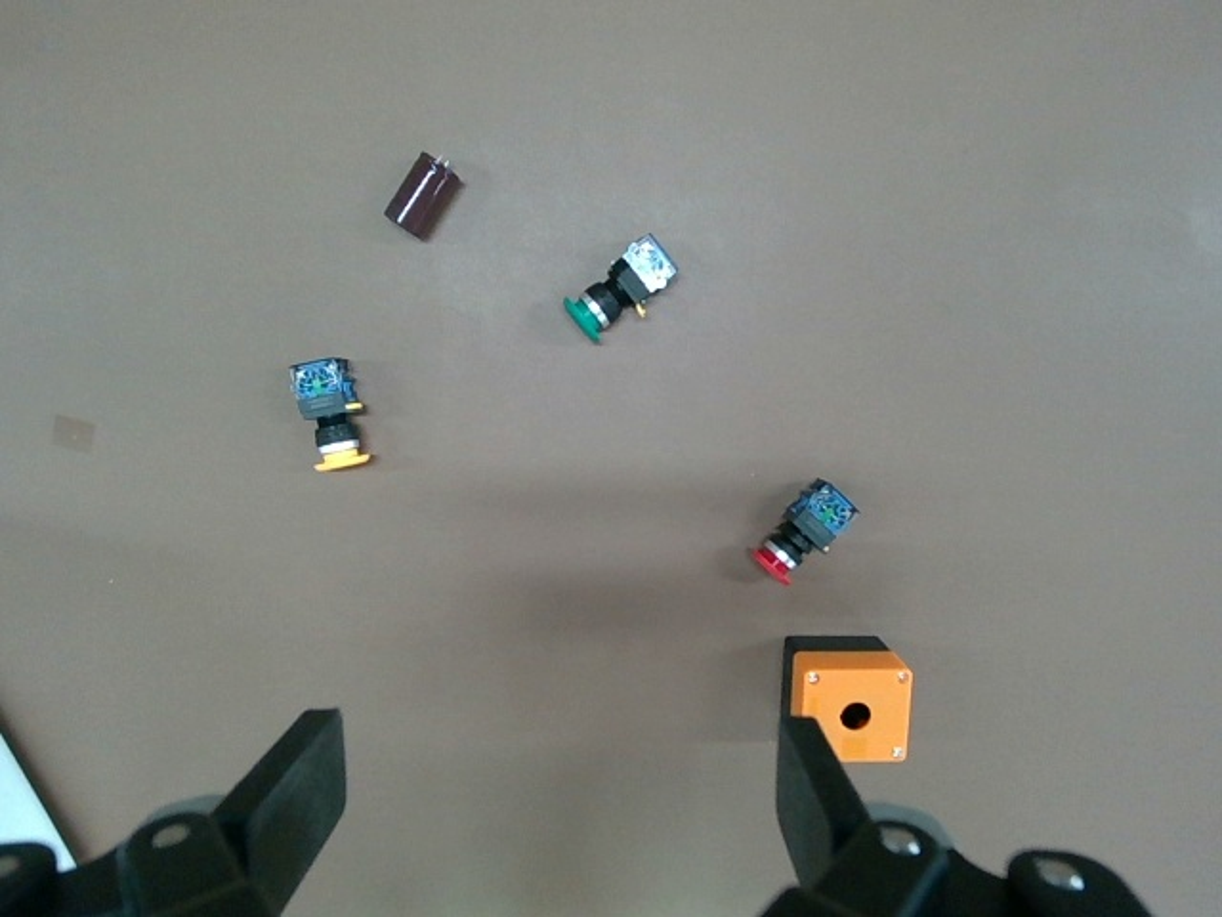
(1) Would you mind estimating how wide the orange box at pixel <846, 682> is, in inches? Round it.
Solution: 3 in.
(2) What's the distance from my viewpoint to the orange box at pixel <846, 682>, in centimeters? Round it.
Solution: 52 cm.
